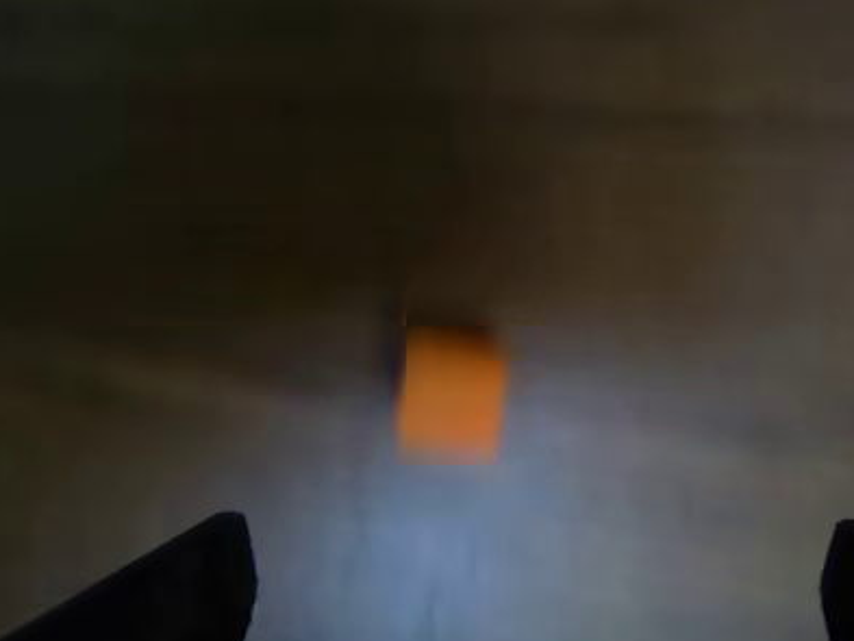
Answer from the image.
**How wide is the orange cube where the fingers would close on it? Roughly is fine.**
3 cm

